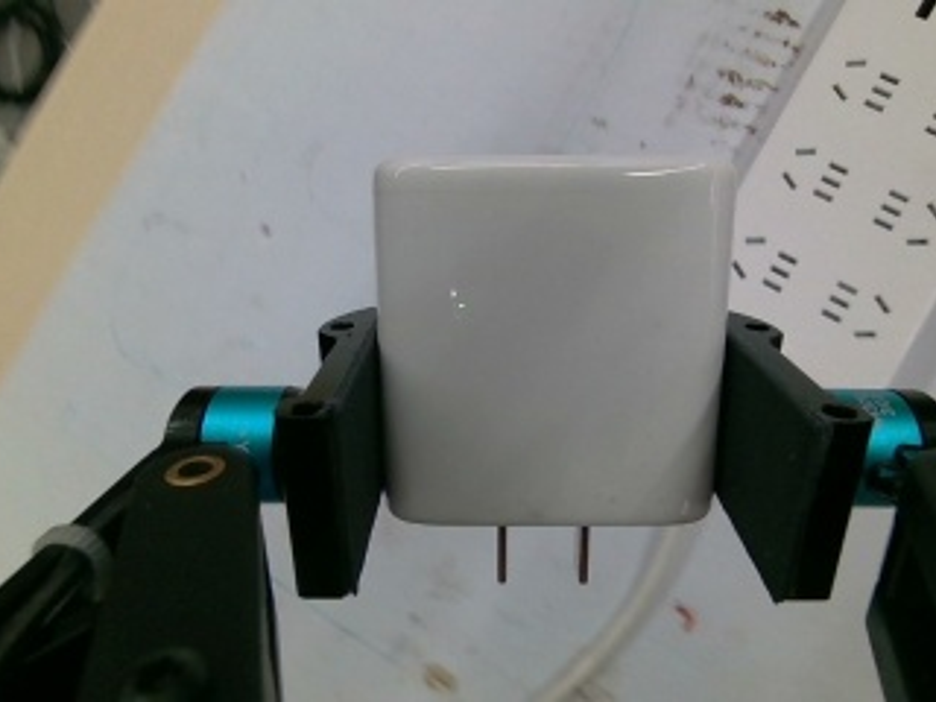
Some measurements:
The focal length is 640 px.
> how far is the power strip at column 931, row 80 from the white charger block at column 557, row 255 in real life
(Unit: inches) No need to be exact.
10 in.
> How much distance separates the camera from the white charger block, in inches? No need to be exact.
3 in.
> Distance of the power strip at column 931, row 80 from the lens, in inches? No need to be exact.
10 in.
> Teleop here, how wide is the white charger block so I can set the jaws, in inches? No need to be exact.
2 in.
